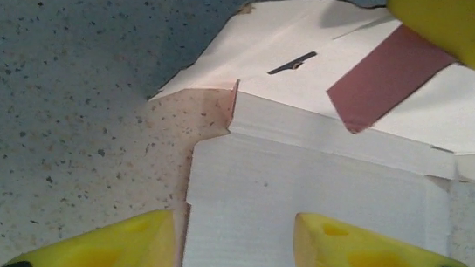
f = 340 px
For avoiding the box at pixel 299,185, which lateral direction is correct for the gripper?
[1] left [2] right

[1]

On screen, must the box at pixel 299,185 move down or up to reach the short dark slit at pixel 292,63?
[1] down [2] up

[2]

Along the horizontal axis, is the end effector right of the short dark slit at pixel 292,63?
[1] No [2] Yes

[1]

